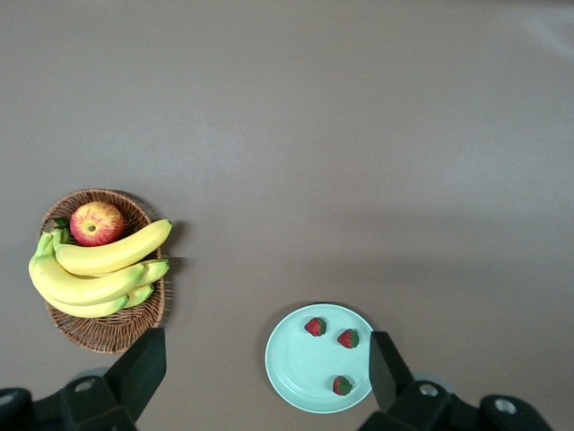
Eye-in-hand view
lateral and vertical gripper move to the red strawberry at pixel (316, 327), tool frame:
Right 2.1 in and down 6.1 in
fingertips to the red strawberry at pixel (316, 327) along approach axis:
15.9 in
